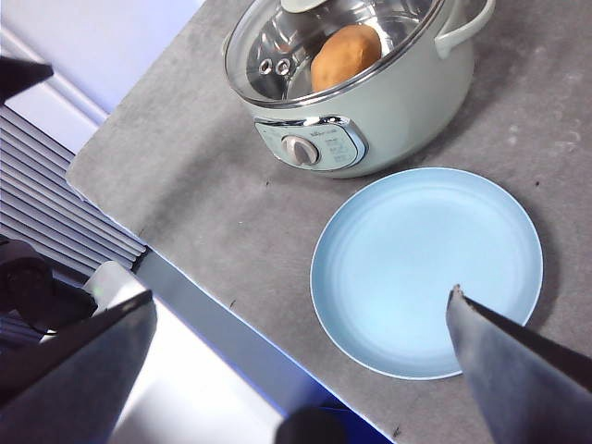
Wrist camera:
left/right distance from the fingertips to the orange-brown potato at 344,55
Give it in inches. 1.7 right
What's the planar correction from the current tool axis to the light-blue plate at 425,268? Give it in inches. 4.4 right; 4.2 down
